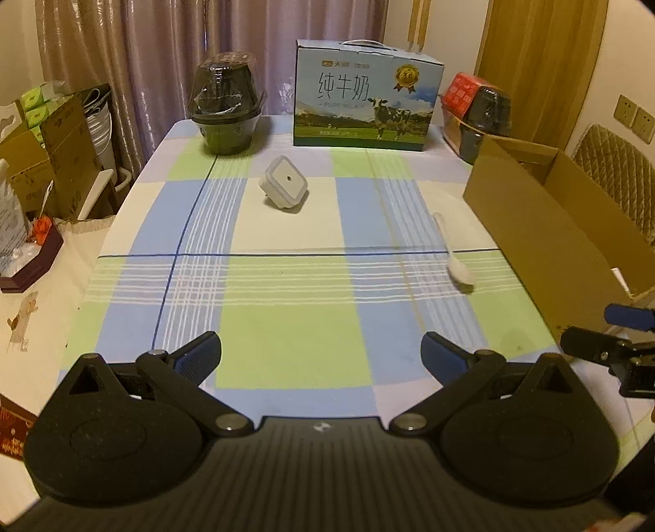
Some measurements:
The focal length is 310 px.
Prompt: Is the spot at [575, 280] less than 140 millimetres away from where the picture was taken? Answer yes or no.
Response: No

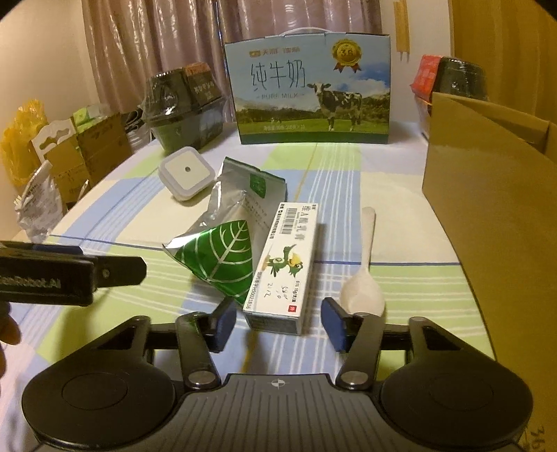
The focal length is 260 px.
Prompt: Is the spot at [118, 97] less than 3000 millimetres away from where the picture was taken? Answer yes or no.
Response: Yes

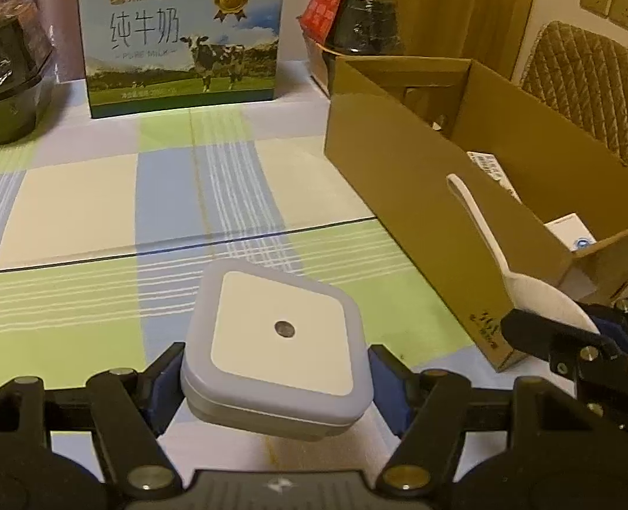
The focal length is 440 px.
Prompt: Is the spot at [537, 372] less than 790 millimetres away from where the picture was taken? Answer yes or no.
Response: Yes

